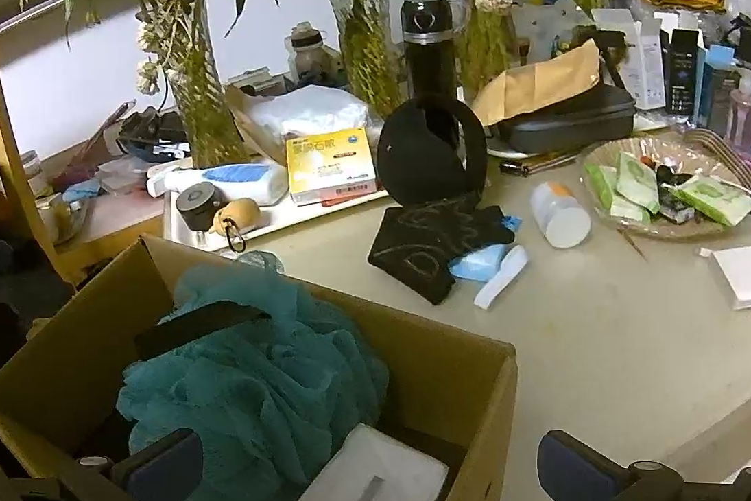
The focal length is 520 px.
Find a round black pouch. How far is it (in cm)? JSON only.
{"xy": [431, 156], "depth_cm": 55.3}
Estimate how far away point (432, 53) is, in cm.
57.1
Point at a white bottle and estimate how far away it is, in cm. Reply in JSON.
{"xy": [562, 218], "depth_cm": 51.8}
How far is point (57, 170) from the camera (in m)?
1.036
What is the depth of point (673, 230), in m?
0.522
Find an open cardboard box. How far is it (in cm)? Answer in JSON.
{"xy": [448, 376], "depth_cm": 24.4}
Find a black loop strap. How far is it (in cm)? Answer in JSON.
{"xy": [201, 321], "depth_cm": 21.8}
